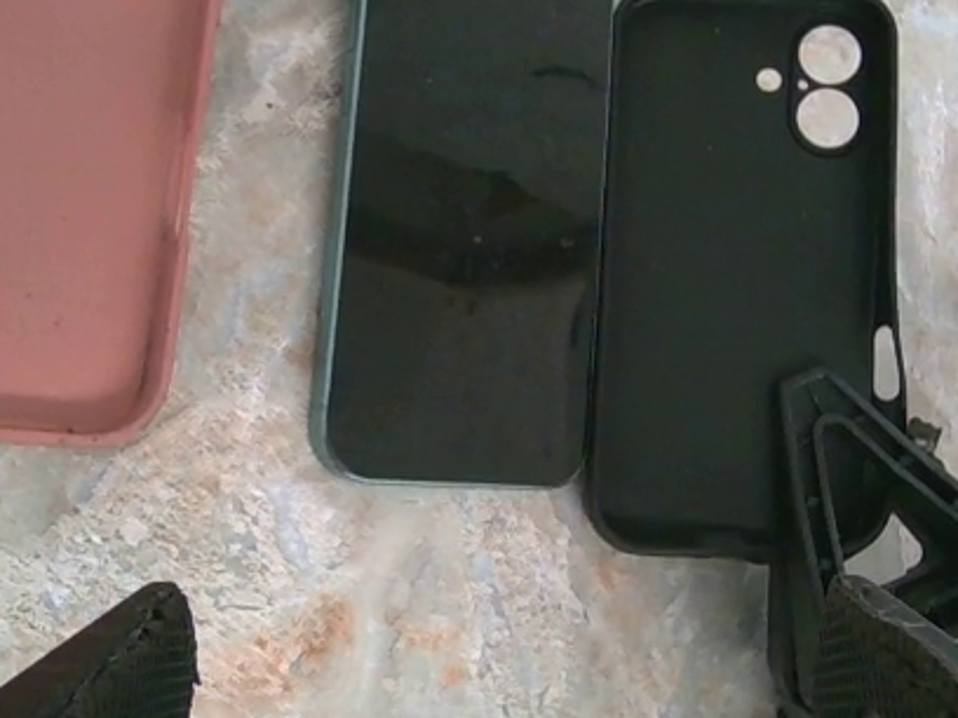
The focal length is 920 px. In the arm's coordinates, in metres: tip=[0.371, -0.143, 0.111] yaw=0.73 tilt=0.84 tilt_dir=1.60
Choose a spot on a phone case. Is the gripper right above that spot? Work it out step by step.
Phone case: pixel (747, 256)
Spot straight below the gripper: (192, 539)
Gap right in the picture ≈ 0.134 m
Gap up in the picture ≈ 0.066 m
Picture right, in the arm's axes = (cos(yaw), sin(yaw)) = (cos(0.73), sin(0.73)) = (0.745, 0.667)
Picture up, in the arm's axes = (-sin(yaw), cos(yaw)) = (-0.667, 0.745)
Move = gap right × picture right + gap up × picture up = 0.134 × (0.745, 0.667) + 0.066 × (-0.667, 0.745) = (0.056, 0.139) m
Target = tip + move = (0.371, -0.143) + (0.056, 0.139) = (0.427, -0.004) m
Distance to move = √(0.056² + 0.139²) = 0.150 m
Lined up (within 0.02 m)? 0.150 ≥ 0.02, so no
